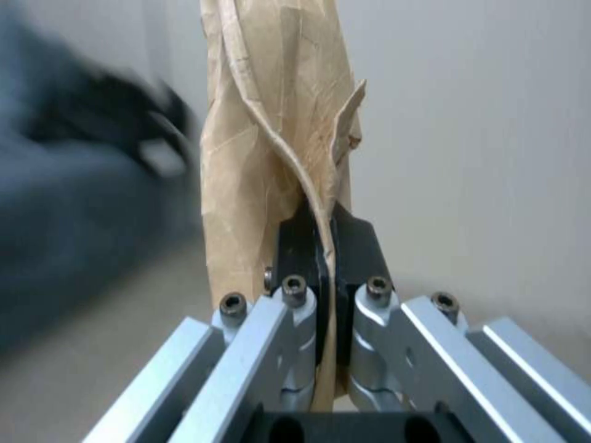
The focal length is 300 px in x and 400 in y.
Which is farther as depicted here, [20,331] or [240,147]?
[20,331]

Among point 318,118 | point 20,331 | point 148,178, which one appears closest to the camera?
point 318,118

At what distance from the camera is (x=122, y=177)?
2.435 feet

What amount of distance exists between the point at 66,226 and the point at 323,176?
2.339ft

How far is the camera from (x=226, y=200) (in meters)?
0.14

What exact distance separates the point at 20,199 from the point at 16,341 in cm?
21.1

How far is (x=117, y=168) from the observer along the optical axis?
726mm

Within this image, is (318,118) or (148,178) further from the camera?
(148,178)

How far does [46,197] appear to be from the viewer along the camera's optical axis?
23.93 inches

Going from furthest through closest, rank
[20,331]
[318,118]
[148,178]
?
[148,178] → [20,331] → [318,118]

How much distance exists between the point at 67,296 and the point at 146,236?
210mm

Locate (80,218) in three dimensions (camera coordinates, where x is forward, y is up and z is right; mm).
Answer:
(659, 10, -477)

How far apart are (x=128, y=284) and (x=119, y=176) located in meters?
0.21

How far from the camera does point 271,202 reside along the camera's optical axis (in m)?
0.14

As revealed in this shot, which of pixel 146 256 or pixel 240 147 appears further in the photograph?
pixel 146 256

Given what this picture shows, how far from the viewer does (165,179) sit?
0.85 m

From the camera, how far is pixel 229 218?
140mm

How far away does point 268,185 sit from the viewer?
14.0 cm

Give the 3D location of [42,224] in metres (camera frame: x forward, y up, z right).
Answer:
(0.598, -0.001, -0.509)

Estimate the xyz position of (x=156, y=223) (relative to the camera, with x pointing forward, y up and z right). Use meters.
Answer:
(0.838, 0.001, -0.389)

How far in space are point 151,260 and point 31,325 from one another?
283mm

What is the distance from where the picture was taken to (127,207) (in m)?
0.76
